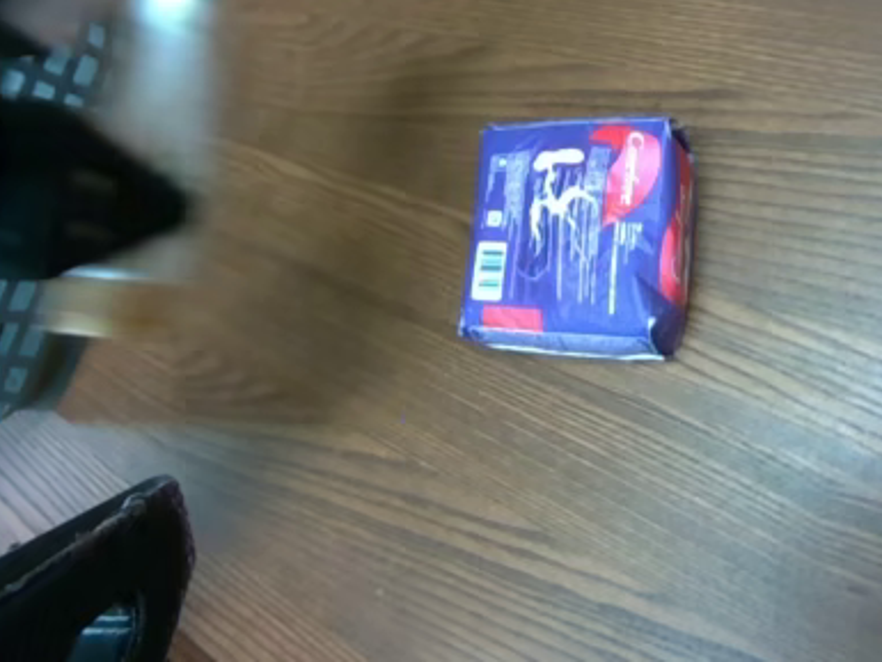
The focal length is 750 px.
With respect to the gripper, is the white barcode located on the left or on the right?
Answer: left
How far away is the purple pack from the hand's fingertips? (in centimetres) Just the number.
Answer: 31.7
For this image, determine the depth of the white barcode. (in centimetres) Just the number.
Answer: 42.3
